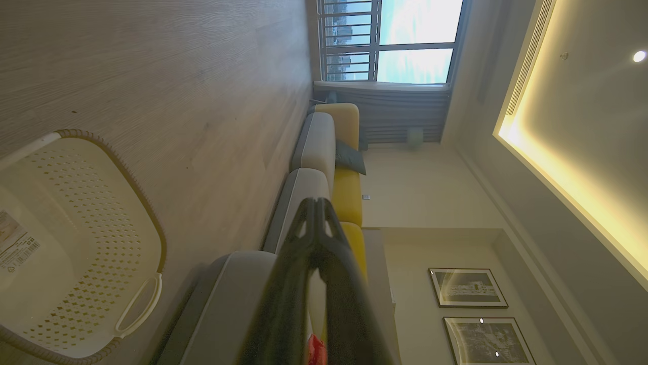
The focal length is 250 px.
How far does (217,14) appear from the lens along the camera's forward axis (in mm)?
976

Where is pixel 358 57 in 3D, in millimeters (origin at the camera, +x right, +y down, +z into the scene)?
(590, -1859, 3884)

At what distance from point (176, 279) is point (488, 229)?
3063 millimetres

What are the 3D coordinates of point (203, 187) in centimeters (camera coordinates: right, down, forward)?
(-41.9, 4.5, 87.9)

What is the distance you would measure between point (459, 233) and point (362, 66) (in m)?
2.846

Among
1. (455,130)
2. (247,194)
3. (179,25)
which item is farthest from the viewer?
(455,130)

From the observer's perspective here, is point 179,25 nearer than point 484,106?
Yes

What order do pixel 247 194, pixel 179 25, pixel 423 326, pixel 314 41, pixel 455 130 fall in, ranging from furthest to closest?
1. pixel 455 130
2. pixel 314 41
3. pixel 423 326
4. pixel 247 194
5. pixel 179 25

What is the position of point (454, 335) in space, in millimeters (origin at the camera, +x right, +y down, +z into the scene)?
(1208, 1444, 2164)

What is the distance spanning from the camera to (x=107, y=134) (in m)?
0.515

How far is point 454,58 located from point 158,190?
452.2 cm

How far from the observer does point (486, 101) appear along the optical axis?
358.5cm

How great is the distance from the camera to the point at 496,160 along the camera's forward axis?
3.273m

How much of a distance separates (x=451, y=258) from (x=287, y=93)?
2509mm

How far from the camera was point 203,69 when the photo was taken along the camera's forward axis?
2.890 feet

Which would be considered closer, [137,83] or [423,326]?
[137,83]

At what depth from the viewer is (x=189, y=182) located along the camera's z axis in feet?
2.616

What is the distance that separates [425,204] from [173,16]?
3.008 metres

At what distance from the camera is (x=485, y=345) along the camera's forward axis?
2087 millimetres

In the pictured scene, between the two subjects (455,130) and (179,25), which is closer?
(179,25)

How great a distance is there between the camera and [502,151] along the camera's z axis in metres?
3.176

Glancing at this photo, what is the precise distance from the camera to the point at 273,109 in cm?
174.7

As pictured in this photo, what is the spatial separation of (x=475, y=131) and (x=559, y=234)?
1.948 meters
